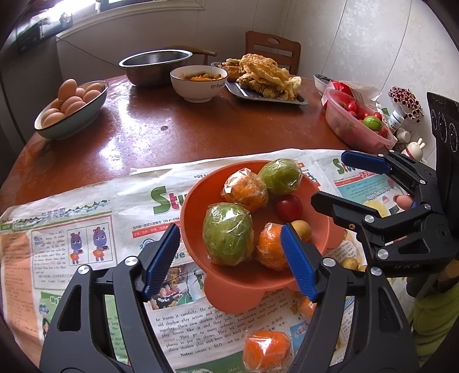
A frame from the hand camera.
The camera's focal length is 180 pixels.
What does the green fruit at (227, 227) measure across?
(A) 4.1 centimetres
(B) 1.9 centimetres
A
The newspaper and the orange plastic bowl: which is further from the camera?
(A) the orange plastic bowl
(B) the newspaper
B
